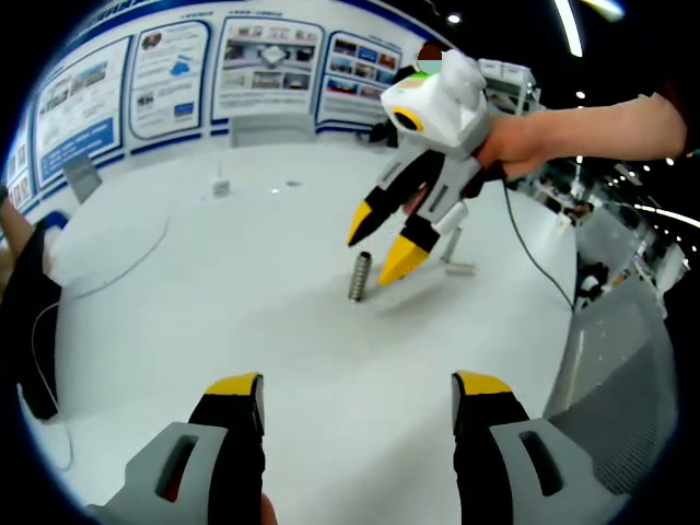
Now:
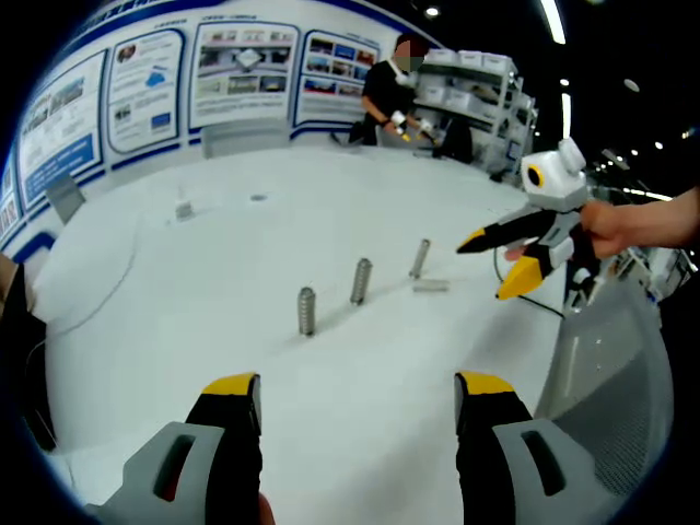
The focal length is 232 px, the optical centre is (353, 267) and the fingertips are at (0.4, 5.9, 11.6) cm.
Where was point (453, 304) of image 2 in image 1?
[479, 288]
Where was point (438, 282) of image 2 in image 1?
[467, 267]
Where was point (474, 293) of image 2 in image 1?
[499, 279]
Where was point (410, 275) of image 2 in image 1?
[441, 259]
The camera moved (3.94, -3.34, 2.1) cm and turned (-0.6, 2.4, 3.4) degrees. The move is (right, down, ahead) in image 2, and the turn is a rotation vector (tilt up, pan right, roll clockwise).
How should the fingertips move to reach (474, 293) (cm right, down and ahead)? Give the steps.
Same point in image 1: (499, 279)
Lens distortion: significant, but it mostly cancels in the depth
Corrected for the turn = (499, 279) rotated by (0.6, -2.4, -3.4) degrees = (486, 268)
Disparity in y = 268 - 293 = -25 px
Pixels from centre = 268 - 267 = 1 px
Depth = (focal length * move down - pixels from centre * move ahead) / disparity = (232 * (-3.34) - 1 * 2.1) / (-25) = (-774.88 - 2.1) / (-25) = -776.98 / (-25) = 31.1 cm
Right of the camera ~ 17.9 cm
Down from the camera ~ 3.9 cm
From the fingertips = (right, down, depth) - fingertips = (17.9, 3.9, 31.1) - (0.4, 5.9, 11.6) = (17.5, -2.0, 19.5) cm
If I closed now, would that point be between the fingertips? no
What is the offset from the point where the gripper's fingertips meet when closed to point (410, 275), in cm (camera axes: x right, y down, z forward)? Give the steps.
Same point in image 1: (441, 259)
Lens distortion: small
Corrected for the turn = (441, 259) rotated by (0.6, -2.4, -3.4) degrees = (429, 252)
Disparity in y = 252 - 275 = -23 px
Pixels from centre = 252 - 267 = -15 px
Depth = (focal length * move down - pixels from centre * move ahead) / disparity = (232 * (-3.34) - (-15) * 2.1) / (-23) = (-774.88 - (-31.5)) / (-23) = -743.38 / (-23) = 32.3 cm
Right of the camera ~ 8.1 cm
Down from the camera ~ 1.1 cm
From the fingertips = (right, down, depth) - fingertips = (8.1, 1.1, 32.3) - (0.4, 5.9, 11.6) = (7.7, -4.8, 20.7) cm
If I closed now, would that point be between the fingertips? no
